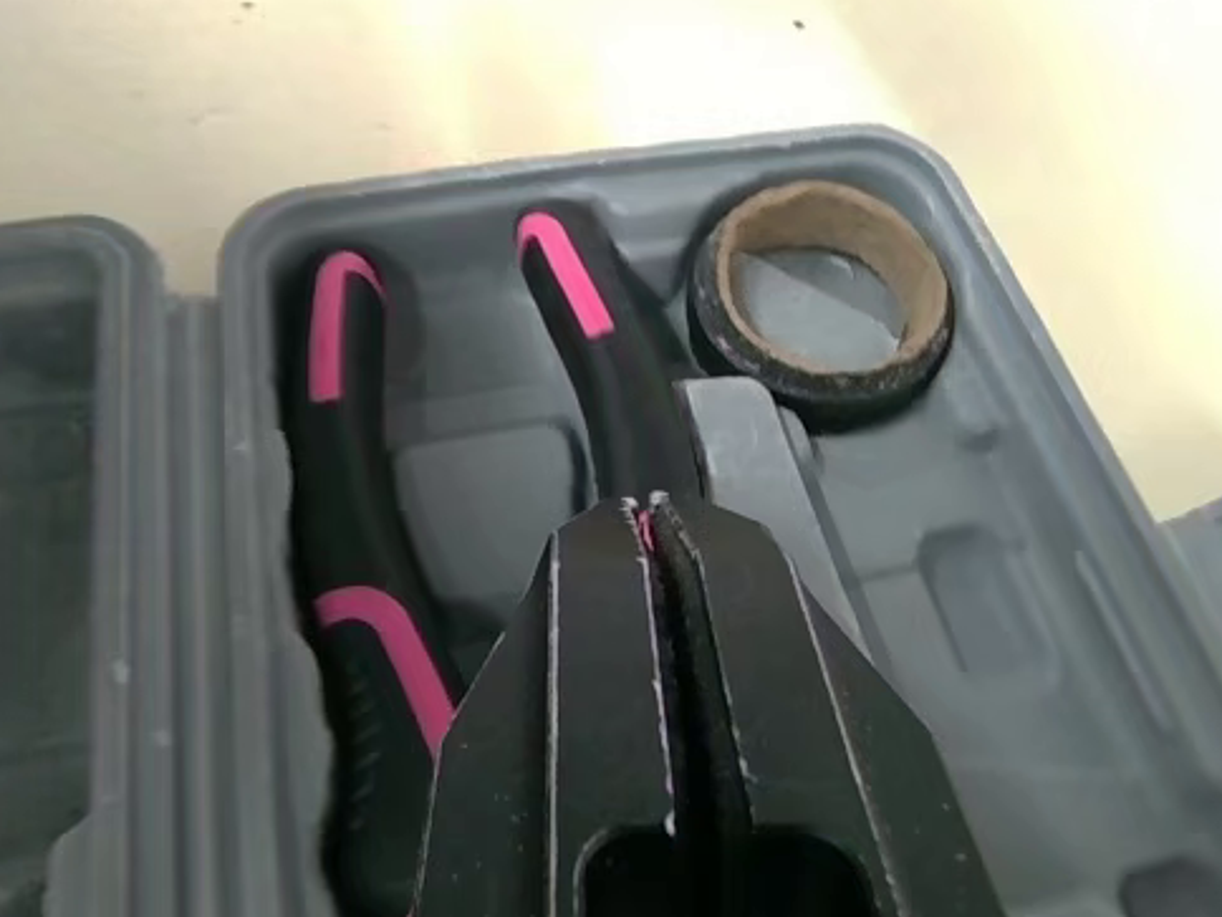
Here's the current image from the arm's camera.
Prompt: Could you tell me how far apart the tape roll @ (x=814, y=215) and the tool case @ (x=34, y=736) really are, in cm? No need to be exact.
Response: About 13 centimetres

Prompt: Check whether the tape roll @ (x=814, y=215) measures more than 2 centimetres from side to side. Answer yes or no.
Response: Yes

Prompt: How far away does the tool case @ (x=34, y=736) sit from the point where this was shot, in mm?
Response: About 123 millimetres

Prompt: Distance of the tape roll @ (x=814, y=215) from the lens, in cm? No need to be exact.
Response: About 16 centimetres

